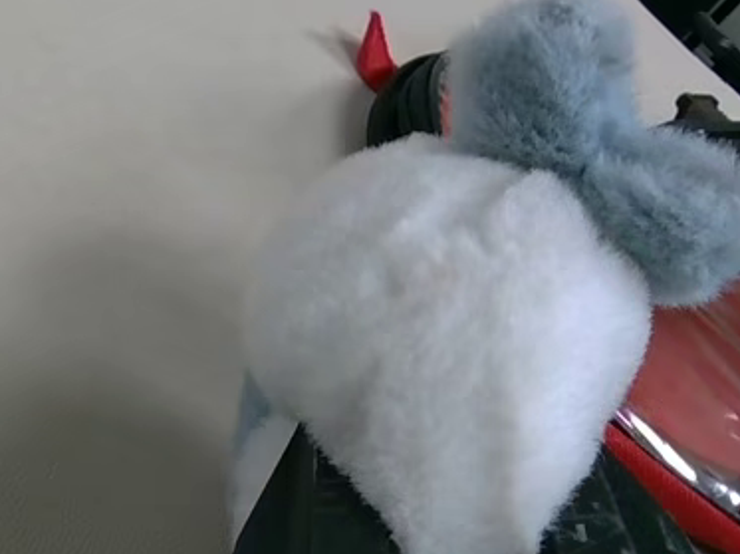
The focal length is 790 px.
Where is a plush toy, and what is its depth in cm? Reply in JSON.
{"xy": [455, 342], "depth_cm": 6.6}
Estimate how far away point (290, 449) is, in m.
0.076
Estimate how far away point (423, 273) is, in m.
0.070
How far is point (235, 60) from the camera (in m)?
0.217
